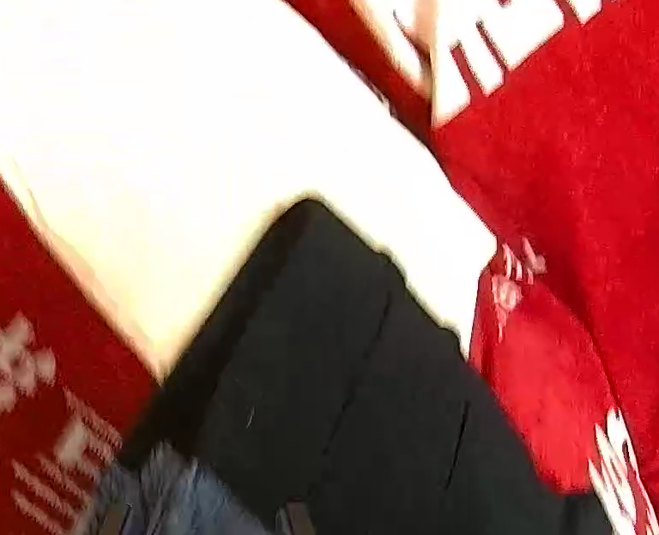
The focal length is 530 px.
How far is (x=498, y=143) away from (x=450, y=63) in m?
0.087

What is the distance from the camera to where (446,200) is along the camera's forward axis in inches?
17.53

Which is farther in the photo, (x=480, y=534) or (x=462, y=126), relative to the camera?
(x=462, y=126)

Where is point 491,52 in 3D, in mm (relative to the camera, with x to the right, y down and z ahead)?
(156, -202, 450)

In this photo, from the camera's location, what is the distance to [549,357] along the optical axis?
0.516m

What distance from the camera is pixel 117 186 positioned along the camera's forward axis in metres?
0.191

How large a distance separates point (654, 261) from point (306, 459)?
1.650ft

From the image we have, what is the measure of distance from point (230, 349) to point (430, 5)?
39.8cm

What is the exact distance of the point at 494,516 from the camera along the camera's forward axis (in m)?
0.243

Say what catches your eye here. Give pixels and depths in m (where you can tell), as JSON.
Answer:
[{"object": "wide white band", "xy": [120, 98]}, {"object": "black pants", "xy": [360, 398], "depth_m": 0.196}]

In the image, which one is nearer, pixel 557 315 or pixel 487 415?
pixel 487 415

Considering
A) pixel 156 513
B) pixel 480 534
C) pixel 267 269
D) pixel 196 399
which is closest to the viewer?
pixel 156 513

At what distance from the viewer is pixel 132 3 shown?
260 mm

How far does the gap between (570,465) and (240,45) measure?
0.415 metres

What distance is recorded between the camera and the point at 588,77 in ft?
1.497

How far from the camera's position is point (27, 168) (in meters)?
0.166

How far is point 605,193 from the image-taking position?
49.1 cm

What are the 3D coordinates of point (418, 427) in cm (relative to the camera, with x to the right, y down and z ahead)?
(3.9, 6.6, 21.6)
